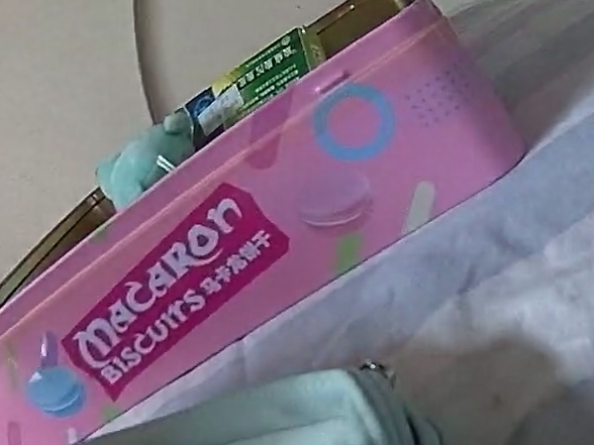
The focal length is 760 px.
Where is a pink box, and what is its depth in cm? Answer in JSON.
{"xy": [396, 128], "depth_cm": 26.1}
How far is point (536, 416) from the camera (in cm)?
17.0
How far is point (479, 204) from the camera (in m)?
0.266
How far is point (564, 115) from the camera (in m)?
0.279
